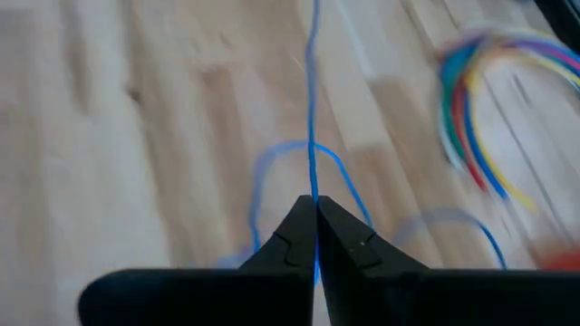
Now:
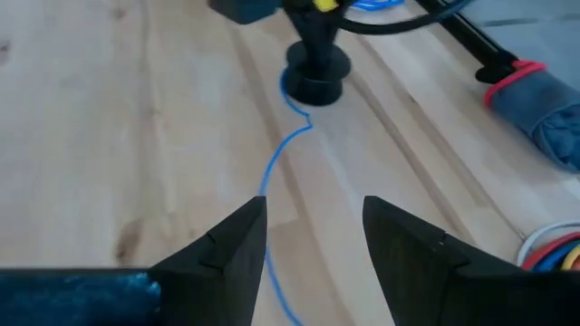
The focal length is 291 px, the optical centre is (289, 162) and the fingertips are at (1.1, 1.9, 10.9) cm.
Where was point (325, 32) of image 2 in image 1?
out of view
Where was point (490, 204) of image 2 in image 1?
[442, 4]
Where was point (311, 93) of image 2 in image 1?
out of view
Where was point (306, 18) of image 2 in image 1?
out of view
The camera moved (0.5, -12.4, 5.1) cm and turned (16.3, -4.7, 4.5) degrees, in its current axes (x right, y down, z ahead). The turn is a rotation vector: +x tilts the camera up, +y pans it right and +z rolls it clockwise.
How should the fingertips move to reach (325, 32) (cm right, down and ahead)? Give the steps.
In image 1: out of view, so can't triangulate
Depth ≈ 25.1 cm
Right of the camera = (x - centre x) · depth / focal length = (325 - 289) · 25.1 / 291 = 3.1 cm
Down from the camera = (y - centre y) · depth / focal length = (32 - 162) · 25.1 / 291 = -11.2 cm
Offset = (right, down, depth) - fingertips = (3.1, -11.2, 25.1) - (1.1, 1.9, 10.9) = (2.0, -13.1, 14.2) cm
If I closed now, would that point be between the fingertips? no
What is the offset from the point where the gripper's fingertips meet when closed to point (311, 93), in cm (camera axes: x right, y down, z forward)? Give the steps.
In image 1: out of view, so can't triangulate
Depth ≈ 28.7 cm
Right of the camera = (x - centre x) · depth / focal length = (311 - 289) · 28.7 / 291 = 2.2 cm
Down from the camera = (y - centre y) · depth / focal length = (93 - 162) · 28.7 / 291 = -6.8 cm
Offset = (right, down, depth) - fingertips = (2.2, -6.8, 28.7) - (1.1, 1.9, 10.9) = (1.1, -8.7, 17.8) cm
If I closed now, would that point be between the fingertips? no
